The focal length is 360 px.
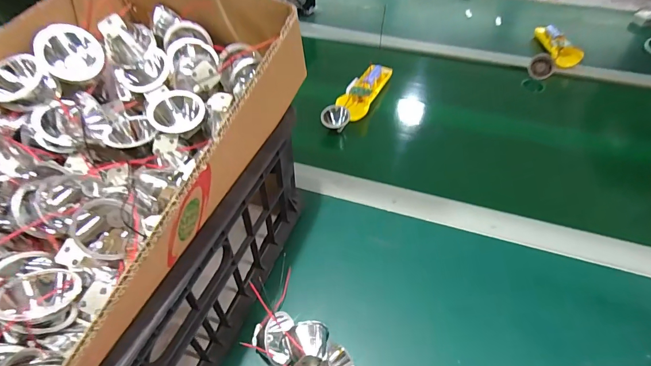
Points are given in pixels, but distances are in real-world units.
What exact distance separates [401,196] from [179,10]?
31.7 centimetres

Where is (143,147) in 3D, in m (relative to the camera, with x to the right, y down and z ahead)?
(-0.154, -0.030, 0.309)

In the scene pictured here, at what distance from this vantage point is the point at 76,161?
11.79 inches

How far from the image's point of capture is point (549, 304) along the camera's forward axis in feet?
1.121

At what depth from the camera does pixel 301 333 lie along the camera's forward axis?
0.990ft

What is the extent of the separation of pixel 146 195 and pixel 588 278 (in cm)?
43.1

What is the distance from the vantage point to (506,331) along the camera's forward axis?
1.086 ft

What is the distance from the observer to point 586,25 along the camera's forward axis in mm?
905

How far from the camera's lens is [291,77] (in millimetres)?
333

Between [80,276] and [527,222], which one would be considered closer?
[80,276]

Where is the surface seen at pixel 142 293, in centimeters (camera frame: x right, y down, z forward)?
(-10.5, 6.4, 20.7)

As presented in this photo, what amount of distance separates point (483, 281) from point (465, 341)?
0.067m

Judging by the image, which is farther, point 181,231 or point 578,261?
point 578,261

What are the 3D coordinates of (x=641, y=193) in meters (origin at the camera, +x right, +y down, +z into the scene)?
(0.771, 0.025, 0.840)

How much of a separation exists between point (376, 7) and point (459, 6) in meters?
0.237

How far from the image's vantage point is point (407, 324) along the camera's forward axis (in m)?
0.342

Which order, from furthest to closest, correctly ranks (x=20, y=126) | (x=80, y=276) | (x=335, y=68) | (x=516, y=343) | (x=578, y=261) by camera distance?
(x=335, y=68) > (x=578, y=261) > (x=516, y=343) > (x=20, y=126) > (x=80, y=276)

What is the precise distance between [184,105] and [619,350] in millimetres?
446

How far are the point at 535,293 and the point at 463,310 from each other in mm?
77

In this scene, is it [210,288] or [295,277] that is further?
[295,277]

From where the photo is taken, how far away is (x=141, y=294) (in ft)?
0.673

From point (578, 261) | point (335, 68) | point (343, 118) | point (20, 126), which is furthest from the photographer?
point (335, 68)

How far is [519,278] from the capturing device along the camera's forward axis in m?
0.361
